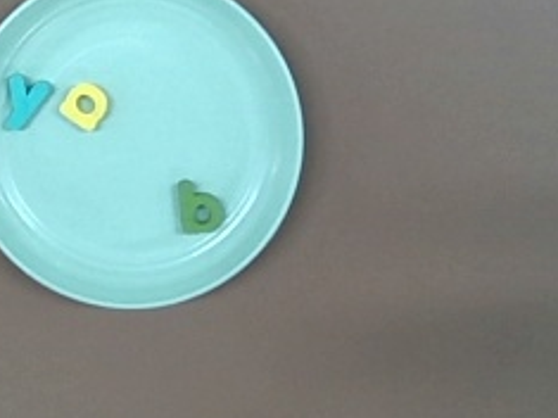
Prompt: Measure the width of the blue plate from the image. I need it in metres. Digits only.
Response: 0.197

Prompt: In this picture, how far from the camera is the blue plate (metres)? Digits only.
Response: 0.555

